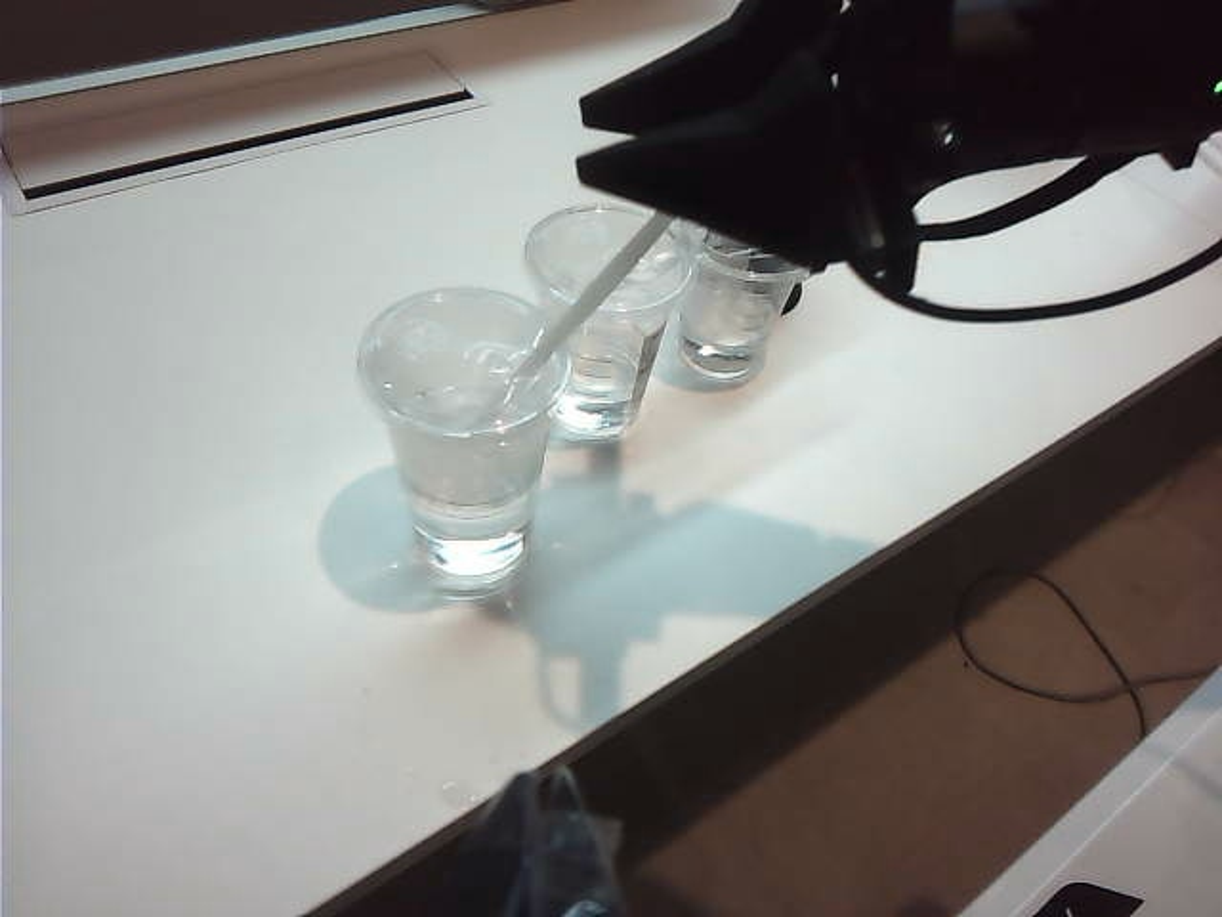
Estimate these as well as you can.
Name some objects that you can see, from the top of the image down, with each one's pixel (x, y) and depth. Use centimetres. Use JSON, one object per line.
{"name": "clear plastic cup", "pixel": [613, 354], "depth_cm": 50.8}
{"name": "clear plastic cup", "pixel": [436, 365], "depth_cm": 39.2}

